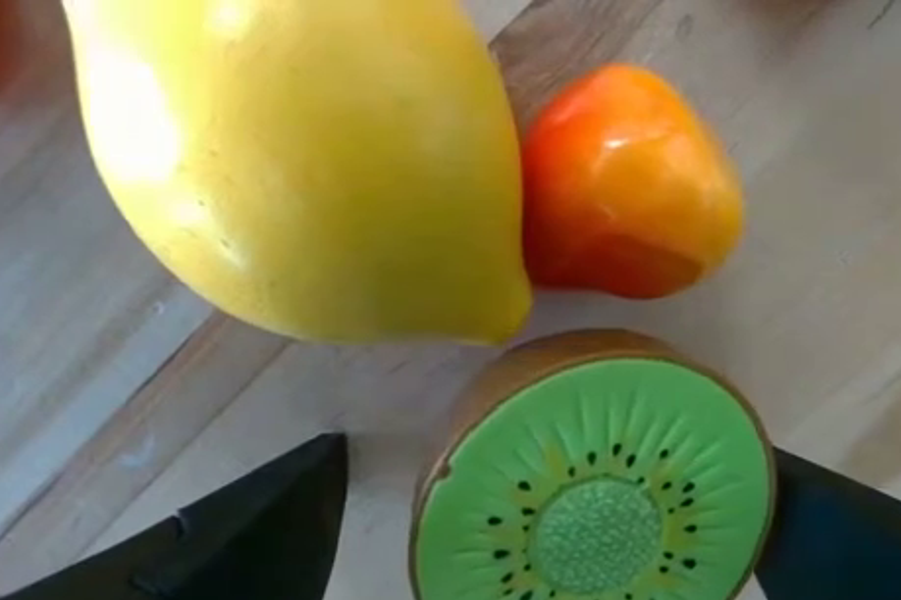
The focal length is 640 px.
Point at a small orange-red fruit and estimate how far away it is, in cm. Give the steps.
Position in the image: (631, 181)
Edges: (632, 65), (632, 297)
Size in pixels = 297 - 65 = 232 px
Real size ≈ 2.9 cm
Depth = focal length · real size / size in pixels = 640 · 2.9 / 232 = 8.0 cm
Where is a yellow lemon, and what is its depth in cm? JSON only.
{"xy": [305, 167], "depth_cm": 5.5}
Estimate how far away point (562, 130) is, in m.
0.07
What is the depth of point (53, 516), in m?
0.10
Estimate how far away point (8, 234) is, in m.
0.09
